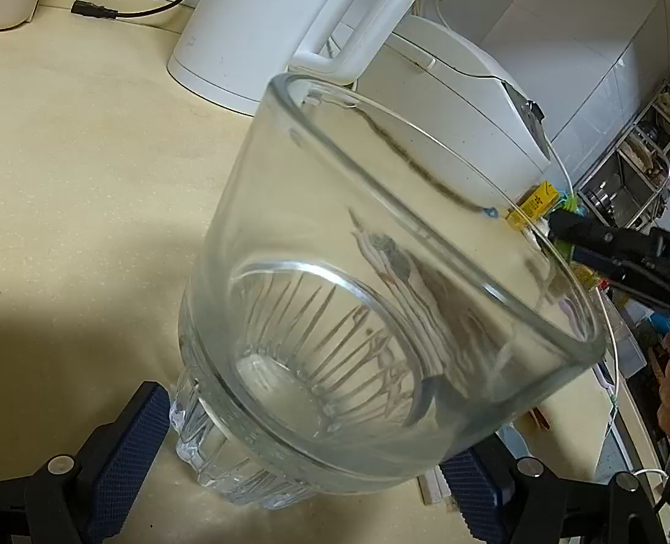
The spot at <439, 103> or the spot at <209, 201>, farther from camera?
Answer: spot at <439, 103>
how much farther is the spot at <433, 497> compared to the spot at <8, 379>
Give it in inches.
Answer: 2.6
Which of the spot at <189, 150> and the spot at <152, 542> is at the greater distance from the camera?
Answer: spot at <189, 150>
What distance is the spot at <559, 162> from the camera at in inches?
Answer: 22.5
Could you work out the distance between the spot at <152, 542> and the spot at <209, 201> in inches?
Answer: 7.2
